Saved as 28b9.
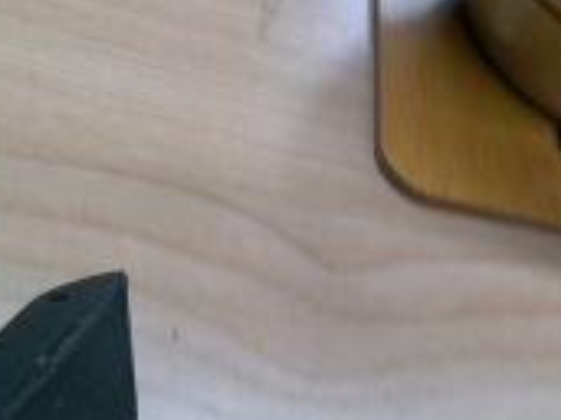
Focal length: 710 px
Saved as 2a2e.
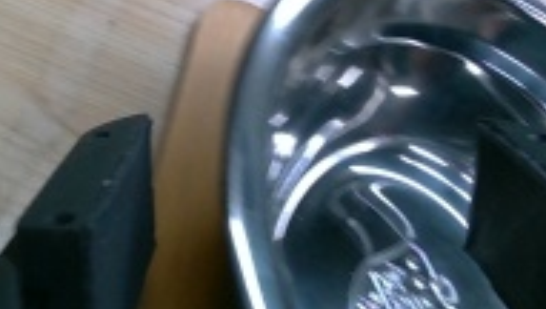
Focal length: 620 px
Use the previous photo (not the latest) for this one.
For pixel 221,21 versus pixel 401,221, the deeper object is pixel 221,21.
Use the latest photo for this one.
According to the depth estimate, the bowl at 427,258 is 5.6 inches from the camera.
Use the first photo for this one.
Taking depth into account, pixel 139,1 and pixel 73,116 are 1.6 inches apart.
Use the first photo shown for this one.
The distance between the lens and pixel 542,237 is 6.5 inches.
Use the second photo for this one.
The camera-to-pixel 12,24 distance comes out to 5.4 inches.
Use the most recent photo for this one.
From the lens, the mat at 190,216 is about 5.2 inches away.
